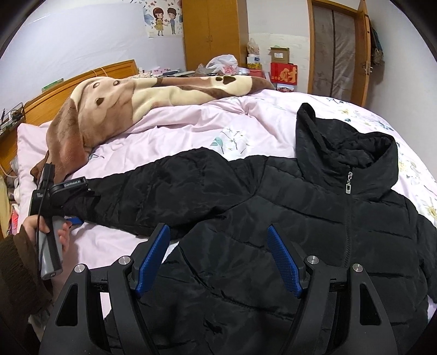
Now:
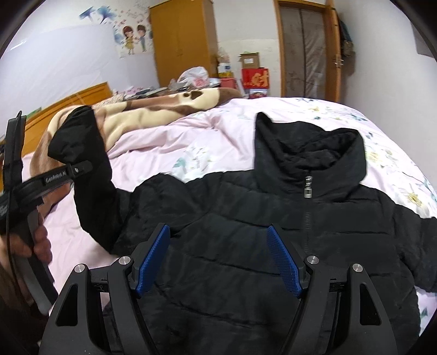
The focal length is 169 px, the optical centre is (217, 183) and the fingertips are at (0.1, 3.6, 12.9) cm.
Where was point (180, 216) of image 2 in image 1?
[225, 196]
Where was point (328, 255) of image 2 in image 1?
[365, 251]
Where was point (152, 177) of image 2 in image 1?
[192, 151]
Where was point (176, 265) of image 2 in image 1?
[218, 249]
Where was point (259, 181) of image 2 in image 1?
[303, 170]
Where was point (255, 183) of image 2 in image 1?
[299, 171]
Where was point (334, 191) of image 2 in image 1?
[370, 191]
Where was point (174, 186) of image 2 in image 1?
[219, 163]
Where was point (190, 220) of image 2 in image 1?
[236, 201]
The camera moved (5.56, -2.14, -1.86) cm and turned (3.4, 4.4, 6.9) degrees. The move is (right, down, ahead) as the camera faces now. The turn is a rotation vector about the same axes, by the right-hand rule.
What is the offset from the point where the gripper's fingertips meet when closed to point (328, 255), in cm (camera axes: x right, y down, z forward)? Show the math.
In image 1: (365, 251)
Lens distortion: too large to triangulate
Depth by eye ≈ 19.2 cm
Right of the camera ≈ 16.4 cm
Down from the camera ≈ 10.6 cm
Offset = (right, down, depth) − fingertips = (16.4, 10.6, 19.2) − (0.1, 3.6, 12.9) = (16.3, 7.0, 6.3) cm
Between the fingers? no
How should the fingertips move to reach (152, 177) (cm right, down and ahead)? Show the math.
In image 1: (192, 151)
Lens distortion: too large to triangulate
Depth by eye ≈ 31.6 cm
Right of the camera ≈ -12.7 cm
Down from the camera ≈ -1.1 cm
Offset = (right, down, depth) − fingertips = (-12.7, -1.1, 31.6) − (0.1, 3.6, 12.9) = (-12.8, -4.7, 18.7) cm
Between the fingers? no
